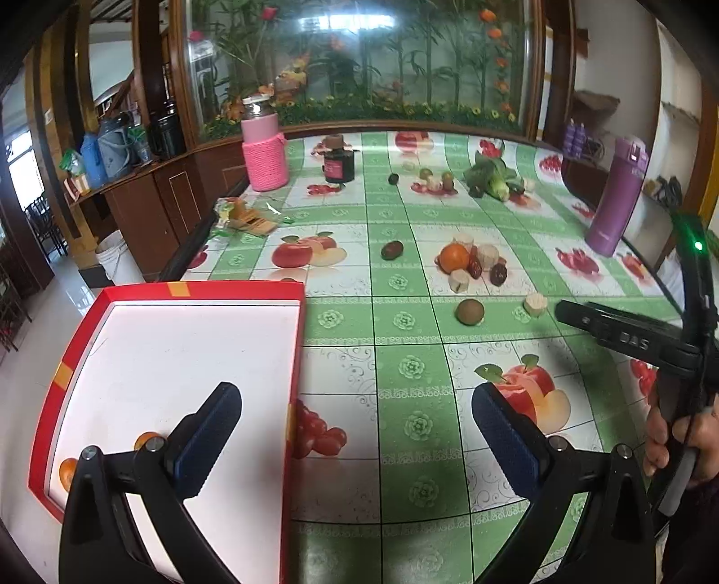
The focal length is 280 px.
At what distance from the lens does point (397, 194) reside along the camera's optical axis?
0.438 meters

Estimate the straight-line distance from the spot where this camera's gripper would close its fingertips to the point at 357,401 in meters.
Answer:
0.071

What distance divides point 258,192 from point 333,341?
38.2 cm

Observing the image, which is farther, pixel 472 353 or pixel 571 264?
pixel 571 264

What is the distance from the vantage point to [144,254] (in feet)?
4.249

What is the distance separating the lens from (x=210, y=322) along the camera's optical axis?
23.6 cm

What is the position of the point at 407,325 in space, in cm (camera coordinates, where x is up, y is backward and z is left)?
(-1.9, -24.3, -4.5)

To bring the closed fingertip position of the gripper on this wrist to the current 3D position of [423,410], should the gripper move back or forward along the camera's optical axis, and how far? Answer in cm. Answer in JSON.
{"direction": "forward", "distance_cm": 5.4}

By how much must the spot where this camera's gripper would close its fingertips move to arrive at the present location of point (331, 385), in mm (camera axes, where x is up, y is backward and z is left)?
(-27, -71, 19)

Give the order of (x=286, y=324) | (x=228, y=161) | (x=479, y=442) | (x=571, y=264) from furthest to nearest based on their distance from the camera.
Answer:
(x=228, y=161), (x=571, y=264), (x=286, y=324), (x=479, y=442)

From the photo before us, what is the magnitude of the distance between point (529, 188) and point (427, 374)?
51.1cm

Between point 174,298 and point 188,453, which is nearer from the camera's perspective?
point 188,453

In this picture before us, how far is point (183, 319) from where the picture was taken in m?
0.236

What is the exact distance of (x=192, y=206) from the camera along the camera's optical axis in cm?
123.7

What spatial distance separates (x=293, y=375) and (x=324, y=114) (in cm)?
132.2

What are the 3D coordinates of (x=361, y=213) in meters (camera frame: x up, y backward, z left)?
(0.132, -0.389, -0.007)

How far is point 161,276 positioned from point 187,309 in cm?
10.7

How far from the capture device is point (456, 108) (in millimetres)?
1085

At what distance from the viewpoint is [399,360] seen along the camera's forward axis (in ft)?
0.706

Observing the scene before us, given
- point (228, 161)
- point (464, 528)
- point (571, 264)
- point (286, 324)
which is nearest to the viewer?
point (464, 528)

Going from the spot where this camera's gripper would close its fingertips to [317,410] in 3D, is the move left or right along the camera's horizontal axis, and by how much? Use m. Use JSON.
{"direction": "left", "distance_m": 0.028}

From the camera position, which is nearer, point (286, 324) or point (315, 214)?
point (286, 324)

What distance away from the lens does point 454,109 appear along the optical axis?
1088 mm

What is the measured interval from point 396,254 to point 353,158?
26.8cm

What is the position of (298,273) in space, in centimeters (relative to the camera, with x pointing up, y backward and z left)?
(3.3, -29.6, 6.4)

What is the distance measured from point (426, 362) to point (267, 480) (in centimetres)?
14.8

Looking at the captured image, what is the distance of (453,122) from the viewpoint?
1.118m
